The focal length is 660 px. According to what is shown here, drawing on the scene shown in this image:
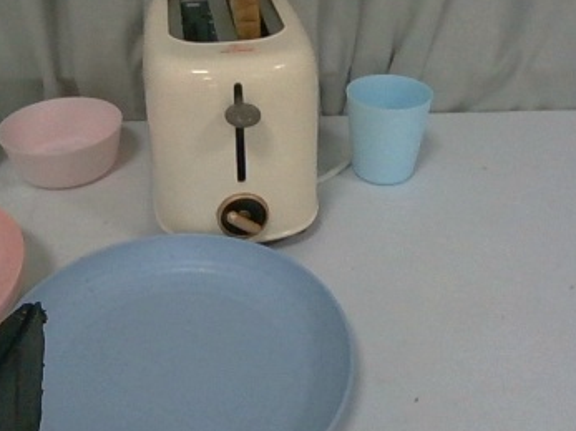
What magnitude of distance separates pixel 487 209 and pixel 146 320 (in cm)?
31.4

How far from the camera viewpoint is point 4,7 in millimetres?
620

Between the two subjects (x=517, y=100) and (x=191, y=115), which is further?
(x=517, y=100)

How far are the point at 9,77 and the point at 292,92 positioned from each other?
36.5cm

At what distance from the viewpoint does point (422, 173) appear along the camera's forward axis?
0.643 metres

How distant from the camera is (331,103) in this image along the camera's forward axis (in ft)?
2.355

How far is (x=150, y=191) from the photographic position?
610 millimetres

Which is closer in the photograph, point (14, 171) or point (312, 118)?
point (312, 118)

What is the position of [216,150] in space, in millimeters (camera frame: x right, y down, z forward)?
(-52, -48, 475)

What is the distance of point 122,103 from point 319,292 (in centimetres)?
34.9

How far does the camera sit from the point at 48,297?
455mm

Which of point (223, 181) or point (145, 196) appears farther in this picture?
point (145, 196)

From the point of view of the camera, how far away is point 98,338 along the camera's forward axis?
1.475ft

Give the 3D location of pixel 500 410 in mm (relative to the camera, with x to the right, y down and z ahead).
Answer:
(128, 118, 424)

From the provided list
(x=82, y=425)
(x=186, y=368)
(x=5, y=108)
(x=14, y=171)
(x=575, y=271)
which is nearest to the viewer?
(x=82, y=425)

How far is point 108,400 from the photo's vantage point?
41.1 cm

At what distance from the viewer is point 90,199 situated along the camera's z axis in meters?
0.596

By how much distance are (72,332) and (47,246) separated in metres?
0.119

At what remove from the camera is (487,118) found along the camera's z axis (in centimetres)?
73.7

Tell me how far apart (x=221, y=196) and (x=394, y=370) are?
17.3 centimetres

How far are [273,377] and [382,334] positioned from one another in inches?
3.48

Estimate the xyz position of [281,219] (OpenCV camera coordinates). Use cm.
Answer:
(-0.6, 0.3, 52.0)

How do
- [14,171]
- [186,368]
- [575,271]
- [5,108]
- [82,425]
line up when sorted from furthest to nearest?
[5,108] > [14,171] > [575,271] > [186,368] > [82,425]
